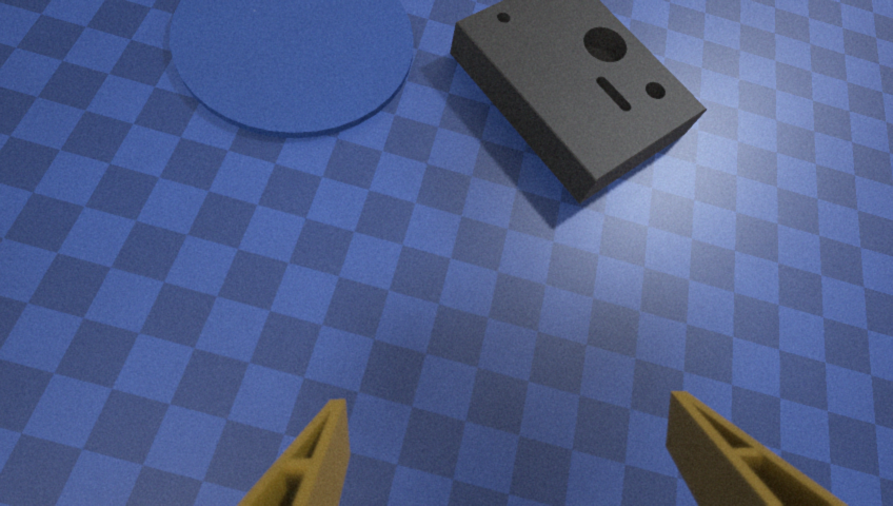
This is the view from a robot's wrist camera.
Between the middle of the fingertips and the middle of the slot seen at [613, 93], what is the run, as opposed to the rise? 15 centimeters
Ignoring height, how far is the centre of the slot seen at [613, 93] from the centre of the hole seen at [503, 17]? 6 centimeters
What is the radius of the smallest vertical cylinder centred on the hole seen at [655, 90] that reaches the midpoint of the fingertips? 17 centimeters
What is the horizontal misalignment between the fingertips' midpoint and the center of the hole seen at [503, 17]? 18 centimeters
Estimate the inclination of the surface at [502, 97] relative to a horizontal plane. 90°
